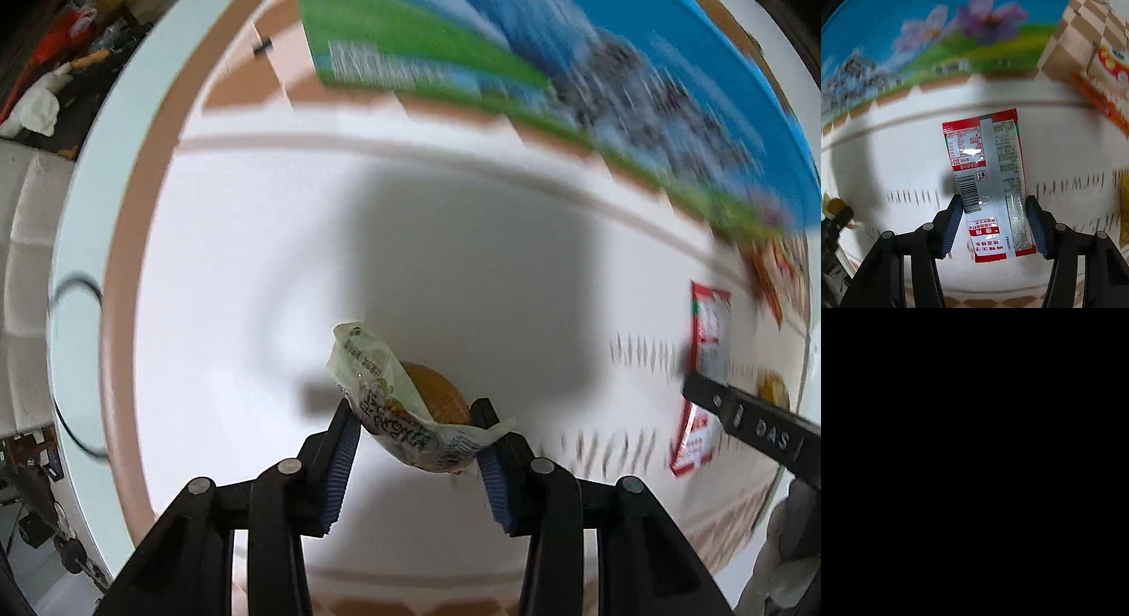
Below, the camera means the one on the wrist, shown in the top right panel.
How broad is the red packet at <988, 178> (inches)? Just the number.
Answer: 2.0
